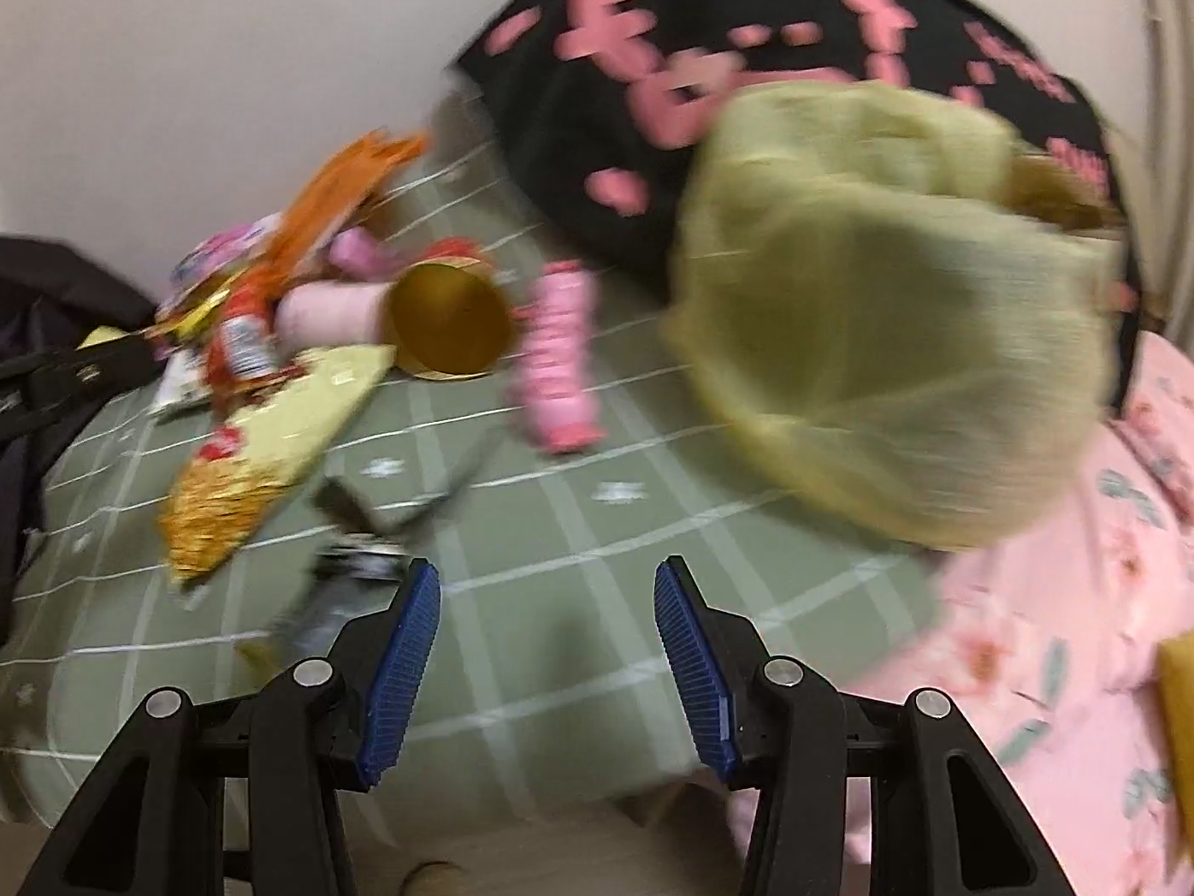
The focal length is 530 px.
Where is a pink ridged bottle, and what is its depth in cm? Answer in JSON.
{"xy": [559, 358], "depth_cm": 25.7}
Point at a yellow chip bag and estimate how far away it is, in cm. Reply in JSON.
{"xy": [264, 456], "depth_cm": 21.0}
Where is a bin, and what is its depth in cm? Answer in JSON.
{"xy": [889, 311], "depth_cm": 14.8}
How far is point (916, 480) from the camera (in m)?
0.151
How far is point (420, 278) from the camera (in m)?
0.264
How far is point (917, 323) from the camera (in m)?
0.140
